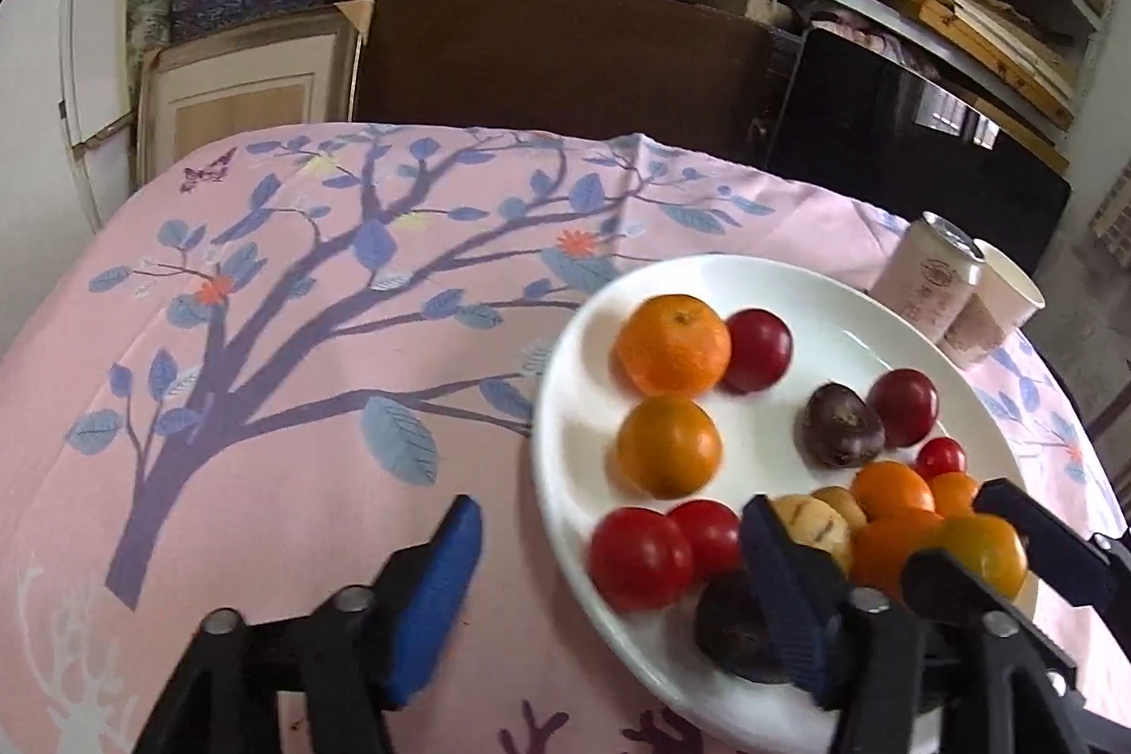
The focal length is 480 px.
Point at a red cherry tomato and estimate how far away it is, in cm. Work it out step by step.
Location: (641, 566)
Edges: (587, 561), (691, 555)
Apparent size = sqrt((691 - 587)^2 + (561 - 555)^2) = 104 px
Physical size: about 2.9 cm
Depth = focal length * physical size / apparent size = 480 * 2.9 / 104 = 13.4 cm
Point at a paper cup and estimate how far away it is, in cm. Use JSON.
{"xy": [1008, 297], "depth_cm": 24.8}
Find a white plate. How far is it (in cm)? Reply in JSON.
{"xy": [846, 339], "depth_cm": 26.5}
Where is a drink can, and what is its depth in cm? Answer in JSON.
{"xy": [929, 279], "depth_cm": 25.9}
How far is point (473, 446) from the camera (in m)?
0.187
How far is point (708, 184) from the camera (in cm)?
39.2
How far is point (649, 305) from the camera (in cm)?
19.6
